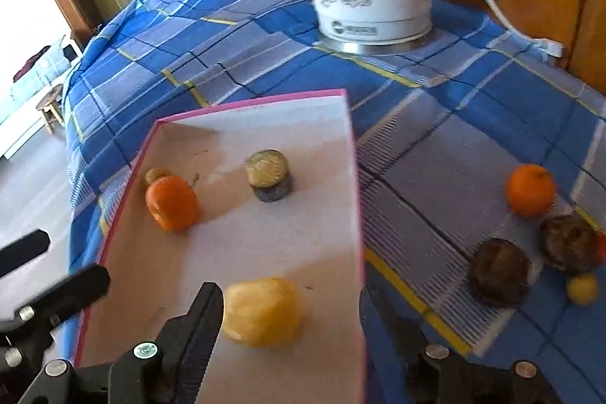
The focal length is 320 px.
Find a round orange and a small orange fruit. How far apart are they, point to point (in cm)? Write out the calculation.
Round orange: at (172, 203), depth ≈ 22.0 cm
Small orange fruit: at (531, 186), depth ≈ 17.2 cm
Difference across the image ≈ 25.0 cm
Depth difference = 22.0 − 17.2 = 4.8 cm
Total distance = √(difference across the image² + depth difference²) = √(25.0² + 4.8²) = 25.5 cm
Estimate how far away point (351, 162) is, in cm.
20.7
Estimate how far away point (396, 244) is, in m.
0.201
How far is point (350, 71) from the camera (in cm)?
32.1
